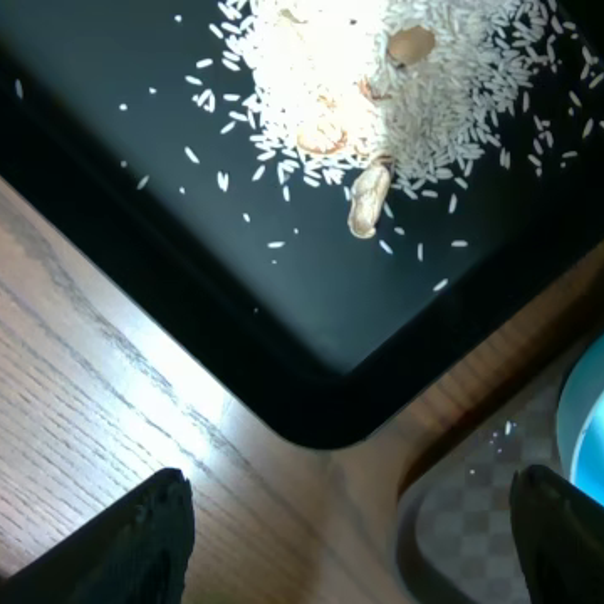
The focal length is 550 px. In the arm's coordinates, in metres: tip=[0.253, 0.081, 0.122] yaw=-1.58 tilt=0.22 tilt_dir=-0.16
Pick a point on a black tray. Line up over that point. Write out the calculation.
Black tray: at (322, 329)
Going straight down, the gripper lands at: (335, 308)
Error right in the image ≈ -0.006 m
Error up in the image ≈ -0.009 m
Image right, in the arm's axes = (cos(yaw), sin(yaw)) = (cos(-1.58), sin(-1.58)) = (-0.009, -1.000)
Image up, in the arm's axes = (-sin(yaw), cos(yaw)) = (1.000, -0.009)
Move = error right × image right + error up × image up = -0.006 × (-0.009, -1.000) + (-0.009) × (1.000, -0.009) = (-0.009, 0.006) m
Goal = tip + move = (0.253, 0.081) + (-0.009, 0.006) = (0.244, 0.087) m
Length of the move = √((-0.009)² + 0.006²) = 0.011 m
Lined up already (within 0.02 m)? 0.011 < 0.02, so yes
